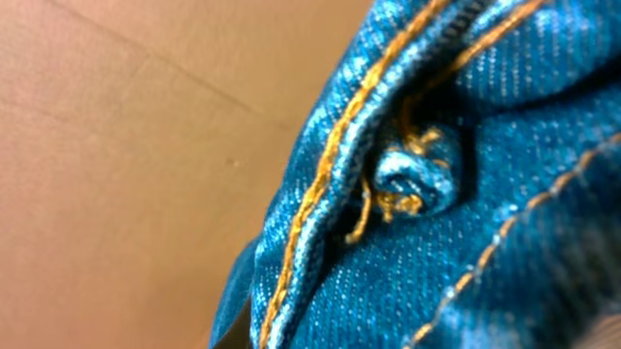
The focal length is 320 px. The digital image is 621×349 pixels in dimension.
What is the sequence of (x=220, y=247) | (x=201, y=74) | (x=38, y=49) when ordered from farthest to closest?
(x=220, y=247) → (x=201, y=74) → (x=38, y=49)

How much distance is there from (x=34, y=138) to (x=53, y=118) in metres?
0.04

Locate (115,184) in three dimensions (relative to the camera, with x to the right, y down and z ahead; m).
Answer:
(-0.295, 0.018, 0.481)

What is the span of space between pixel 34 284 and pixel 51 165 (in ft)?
0.82

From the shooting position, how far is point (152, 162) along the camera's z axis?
1.589 ft

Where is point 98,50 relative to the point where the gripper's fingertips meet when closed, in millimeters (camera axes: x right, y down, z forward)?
(-249, -181, 276)

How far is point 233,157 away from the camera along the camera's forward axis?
1.781 feet

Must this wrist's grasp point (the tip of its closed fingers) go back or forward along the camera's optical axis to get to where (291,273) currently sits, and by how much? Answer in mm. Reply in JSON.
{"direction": "back", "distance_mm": 18}

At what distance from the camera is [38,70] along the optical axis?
359 millimetres

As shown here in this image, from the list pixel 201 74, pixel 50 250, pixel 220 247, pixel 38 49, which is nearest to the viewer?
pixel 38 49

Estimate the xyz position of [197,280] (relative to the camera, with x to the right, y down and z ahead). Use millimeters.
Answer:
(-246, 240, 701)

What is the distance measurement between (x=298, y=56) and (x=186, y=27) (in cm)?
16.3

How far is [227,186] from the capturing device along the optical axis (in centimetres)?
57.4

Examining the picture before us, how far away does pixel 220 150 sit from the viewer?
52.3 centimetres

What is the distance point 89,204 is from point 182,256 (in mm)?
213

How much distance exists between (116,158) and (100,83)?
113 millimetres

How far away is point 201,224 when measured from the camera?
604mm

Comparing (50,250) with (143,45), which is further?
(50,250)

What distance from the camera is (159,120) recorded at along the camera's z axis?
1.478 ft

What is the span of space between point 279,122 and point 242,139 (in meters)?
0.07

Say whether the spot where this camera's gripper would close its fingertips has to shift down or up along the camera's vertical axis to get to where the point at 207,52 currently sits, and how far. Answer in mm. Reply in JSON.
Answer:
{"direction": "up", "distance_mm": 197}

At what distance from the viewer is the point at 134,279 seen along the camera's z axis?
61.8cm

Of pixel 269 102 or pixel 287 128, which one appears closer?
pixel 269 102

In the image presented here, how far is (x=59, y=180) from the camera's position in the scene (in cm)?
44.2

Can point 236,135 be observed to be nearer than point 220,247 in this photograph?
Yes

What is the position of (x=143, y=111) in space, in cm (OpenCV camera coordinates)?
(-22.8, -8.5, 43.4)

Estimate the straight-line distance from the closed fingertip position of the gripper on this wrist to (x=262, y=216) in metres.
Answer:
0.58
